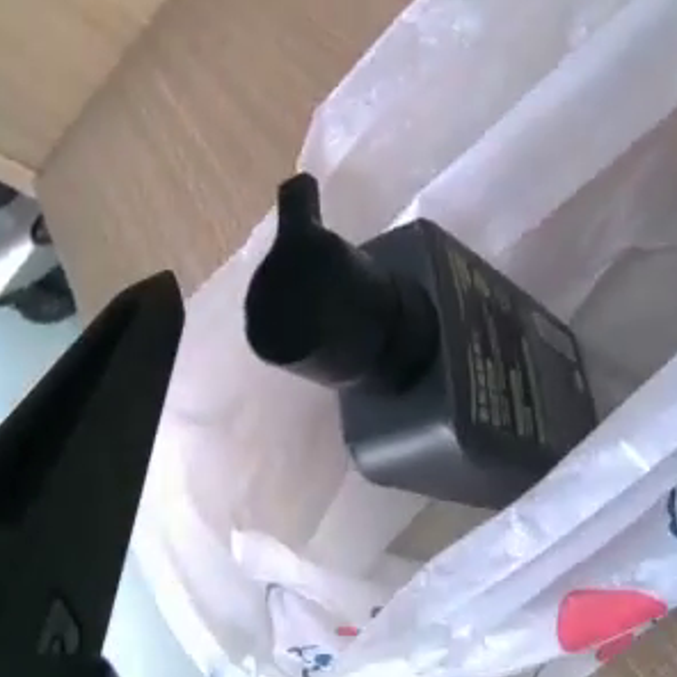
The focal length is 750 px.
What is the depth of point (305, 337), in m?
0.16
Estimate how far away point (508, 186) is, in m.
0.26
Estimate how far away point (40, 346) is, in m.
1.90
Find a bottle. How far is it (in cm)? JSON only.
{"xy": [389, 319], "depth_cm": 17.8}
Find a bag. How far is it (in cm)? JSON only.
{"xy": [632, 104], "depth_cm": 23.9}
